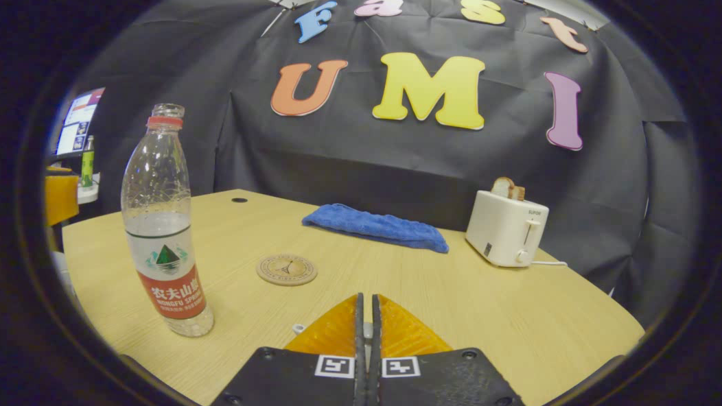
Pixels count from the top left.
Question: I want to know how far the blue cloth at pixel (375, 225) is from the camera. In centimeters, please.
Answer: Looks like 53.5 centimeters.

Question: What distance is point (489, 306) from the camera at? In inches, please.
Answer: Approximately 9.9 inches.

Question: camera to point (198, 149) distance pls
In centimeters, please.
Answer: Estimated at 69.9 centimeters.

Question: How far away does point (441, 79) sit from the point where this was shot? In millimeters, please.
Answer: 572 millimeters, roughly.

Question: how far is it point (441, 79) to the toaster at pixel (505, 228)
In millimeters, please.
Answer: Just about 553 millimeters.

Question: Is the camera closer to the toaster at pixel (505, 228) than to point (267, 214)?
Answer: Yes.

